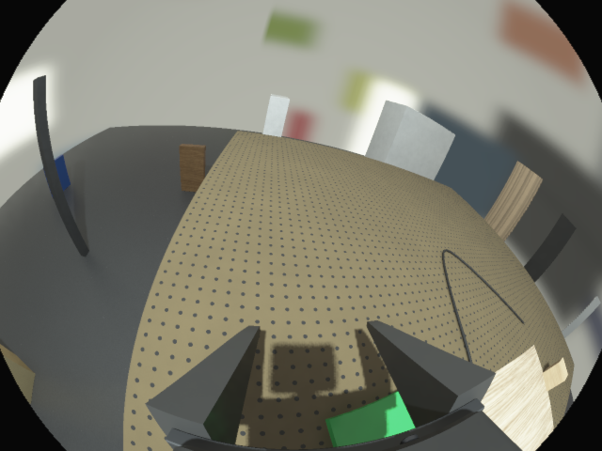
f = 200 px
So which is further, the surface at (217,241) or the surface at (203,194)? surface at (203,194)
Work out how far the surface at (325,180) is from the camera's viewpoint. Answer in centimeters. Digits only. 37.2
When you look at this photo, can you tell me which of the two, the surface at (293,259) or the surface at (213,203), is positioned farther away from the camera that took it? surface at (213,203)
